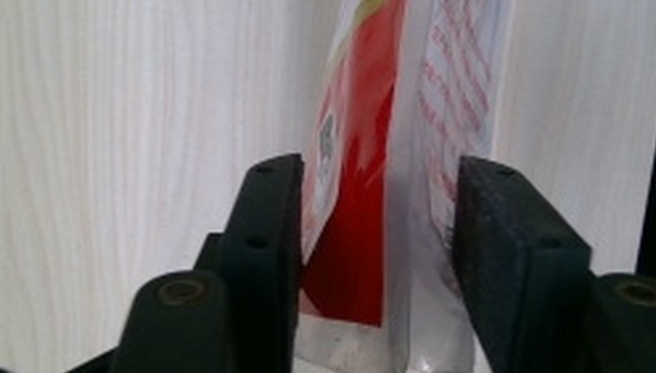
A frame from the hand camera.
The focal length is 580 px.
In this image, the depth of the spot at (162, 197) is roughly 34.5 centimetres.
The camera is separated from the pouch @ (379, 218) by 11.1 centimetres.
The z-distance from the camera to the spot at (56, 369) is 37.0 centimetres.
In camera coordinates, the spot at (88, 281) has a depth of 36.0 centimetres.
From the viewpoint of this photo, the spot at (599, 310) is 7.1 centimetres away.
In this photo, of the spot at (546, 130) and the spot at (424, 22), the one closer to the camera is the spot at (424, 22).
